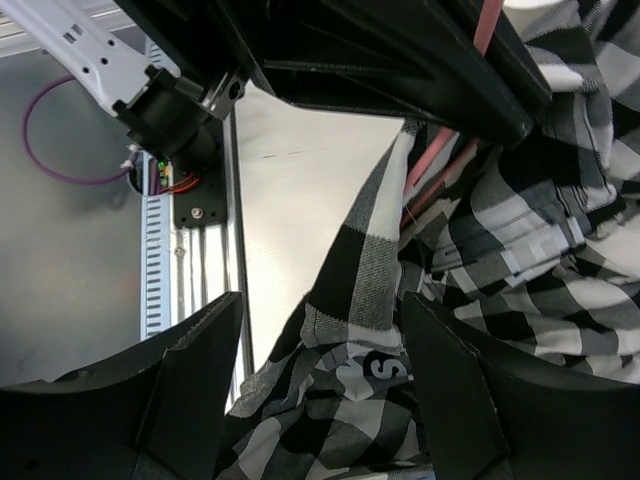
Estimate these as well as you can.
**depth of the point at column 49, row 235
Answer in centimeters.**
Around 53.6 cm

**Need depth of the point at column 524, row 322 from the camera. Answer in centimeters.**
Around 39.6 cm

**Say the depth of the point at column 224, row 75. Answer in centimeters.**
Around 11.8 cm

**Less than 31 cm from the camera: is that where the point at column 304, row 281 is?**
No

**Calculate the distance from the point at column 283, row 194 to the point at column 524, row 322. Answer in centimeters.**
Around 31.0 cm

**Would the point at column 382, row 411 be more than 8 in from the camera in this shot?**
Yes

